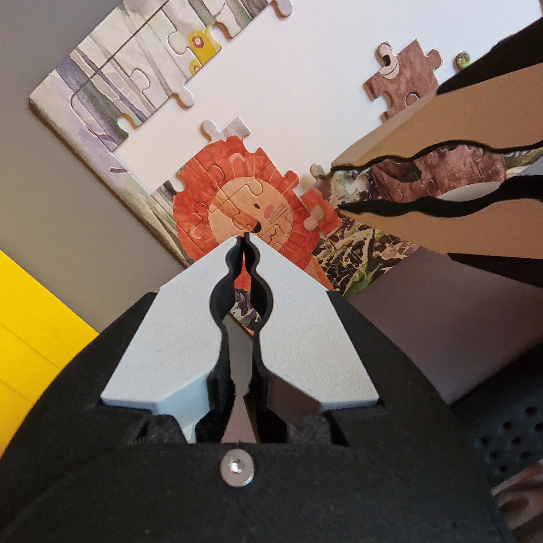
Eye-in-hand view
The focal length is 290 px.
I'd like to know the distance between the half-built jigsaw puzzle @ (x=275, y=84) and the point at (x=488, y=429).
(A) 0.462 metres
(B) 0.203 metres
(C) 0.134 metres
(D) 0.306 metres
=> (D) 0.306 metres
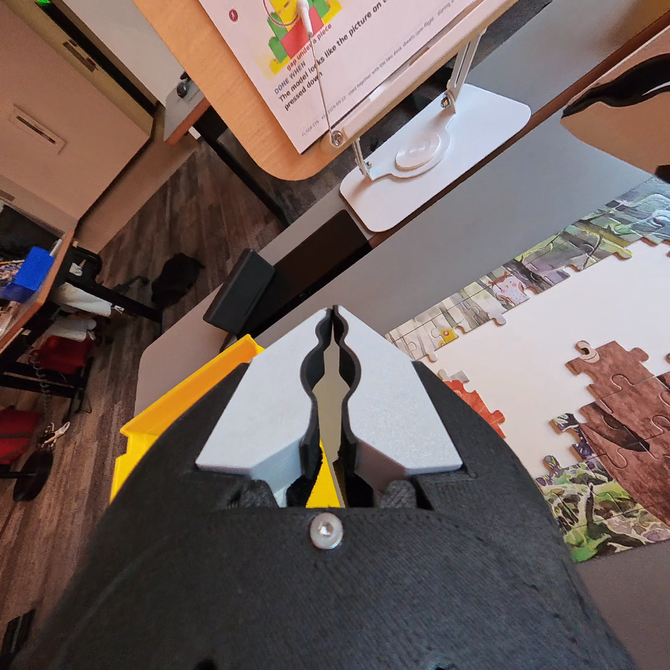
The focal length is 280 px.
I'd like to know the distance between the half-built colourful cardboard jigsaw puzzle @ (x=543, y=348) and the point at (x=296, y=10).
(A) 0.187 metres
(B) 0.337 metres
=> (B) 0.337 metres
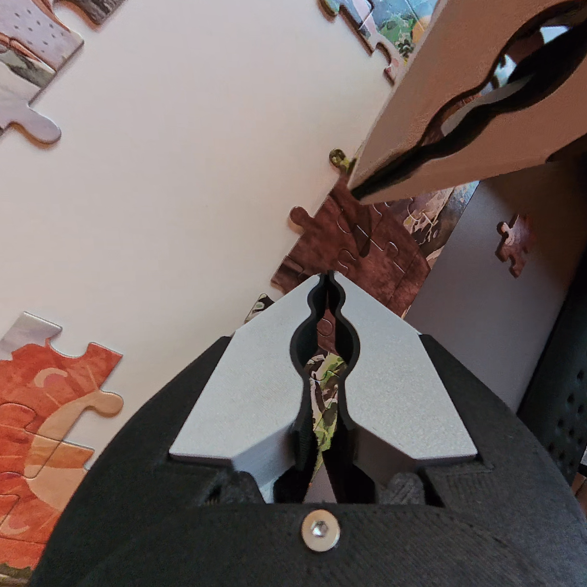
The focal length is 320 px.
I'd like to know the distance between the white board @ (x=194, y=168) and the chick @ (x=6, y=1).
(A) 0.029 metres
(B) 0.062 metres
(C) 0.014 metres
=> (B) 0.062 metres
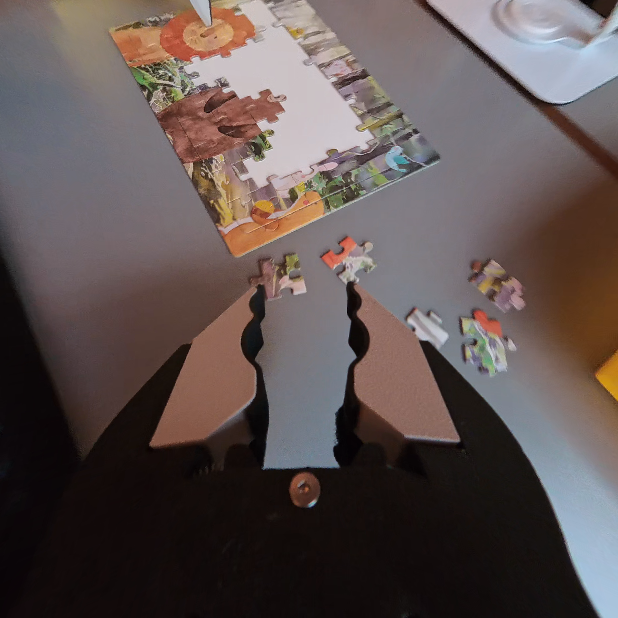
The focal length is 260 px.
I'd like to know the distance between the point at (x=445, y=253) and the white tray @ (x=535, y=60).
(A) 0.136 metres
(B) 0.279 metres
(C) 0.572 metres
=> (B) 0.279 metres
